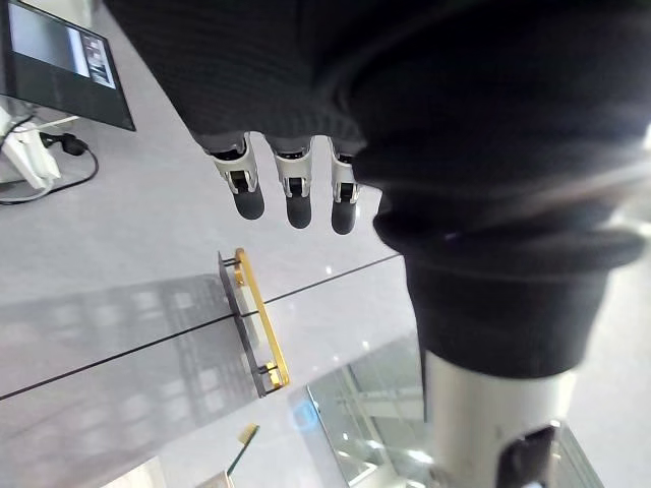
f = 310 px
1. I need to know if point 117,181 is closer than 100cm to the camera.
yes
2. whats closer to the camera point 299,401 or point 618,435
point 299,401
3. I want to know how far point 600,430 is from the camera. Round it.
86cm
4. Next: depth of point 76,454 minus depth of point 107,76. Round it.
-21cm
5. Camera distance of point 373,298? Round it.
83cm
